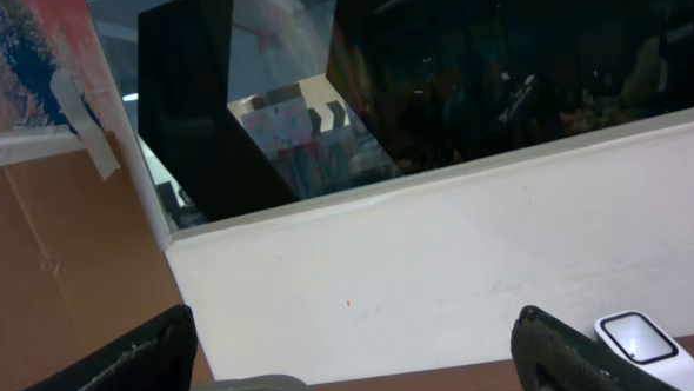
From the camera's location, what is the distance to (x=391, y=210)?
0.700m

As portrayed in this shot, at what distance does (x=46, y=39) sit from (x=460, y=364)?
0.952 metres

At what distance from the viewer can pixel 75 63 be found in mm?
693

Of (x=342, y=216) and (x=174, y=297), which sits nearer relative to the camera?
(x=342, y=216)

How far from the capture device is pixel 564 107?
2.129ft

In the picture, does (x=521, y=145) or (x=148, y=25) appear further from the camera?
(x=148, y=25)

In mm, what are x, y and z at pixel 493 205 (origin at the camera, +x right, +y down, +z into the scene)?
(256, 17, 665)

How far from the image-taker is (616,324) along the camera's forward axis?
60.5cm

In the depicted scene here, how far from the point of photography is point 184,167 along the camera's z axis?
0.805m

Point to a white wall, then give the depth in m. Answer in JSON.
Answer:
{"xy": [444, 272], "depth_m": 0.709}

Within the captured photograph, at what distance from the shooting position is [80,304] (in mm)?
597

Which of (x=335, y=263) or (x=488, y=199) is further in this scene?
(x=335, y=263)

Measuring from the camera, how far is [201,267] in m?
0.806

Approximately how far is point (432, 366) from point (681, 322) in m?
0.442

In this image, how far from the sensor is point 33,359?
1.693 feet

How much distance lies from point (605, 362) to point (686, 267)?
78.0 centimetres

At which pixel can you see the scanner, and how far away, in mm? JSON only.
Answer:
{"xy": [642, 344], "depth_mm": 568}

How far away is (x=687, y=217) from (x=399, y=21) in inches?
22.81

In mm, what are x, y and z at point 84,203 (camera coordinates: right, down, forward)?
(-443, 13, 643)
